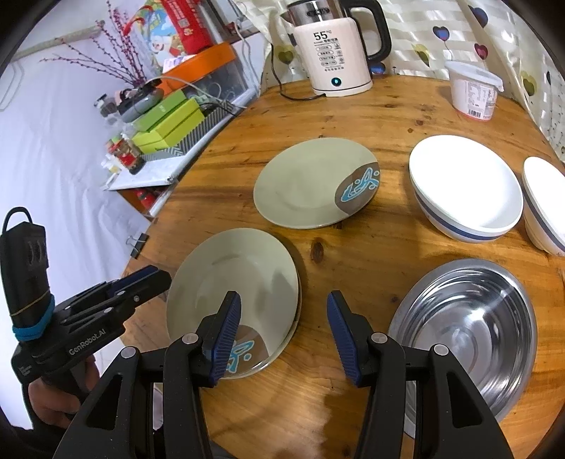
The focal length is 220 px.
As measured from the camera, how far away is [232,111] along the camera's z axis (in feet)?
1.849

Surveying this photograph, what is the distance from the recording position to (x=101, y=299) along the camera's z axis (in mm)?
154

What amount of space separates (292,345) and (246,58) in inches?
32.75

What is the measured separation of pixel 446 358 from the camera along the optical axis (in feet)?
0.183

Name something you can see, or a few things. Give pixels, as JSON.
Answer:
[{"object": "steel bowl", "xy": [466, 328]}]

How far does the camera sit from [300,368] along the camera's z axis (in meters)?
0.155

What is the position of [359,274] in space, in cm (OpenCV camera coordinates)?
(6.8, 3.0, 18.1)

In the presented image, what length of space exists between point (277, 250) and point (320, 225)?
4.6 centimetres

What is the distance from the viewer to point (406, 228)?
18.4cm

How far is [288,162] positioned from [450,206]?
0.208 m

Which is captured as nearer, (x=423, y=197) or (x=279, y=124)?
(x=423, y=197)

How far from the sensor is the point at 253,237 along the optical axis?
0.221 meters

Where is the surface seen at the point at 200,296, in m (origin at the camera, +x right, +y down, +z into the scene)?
(-0.091, 0.062, 0.224)

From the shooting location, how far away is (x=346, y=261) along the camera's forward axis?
192 millimetres

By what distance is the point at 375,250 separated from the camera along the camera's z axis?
0.186m

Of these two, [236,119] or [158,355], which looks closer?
[158,355]

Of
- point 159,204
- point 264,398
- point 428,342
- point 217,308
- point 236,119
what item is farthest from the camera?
point 159,204

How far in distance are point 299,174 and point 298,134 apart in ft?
0.401
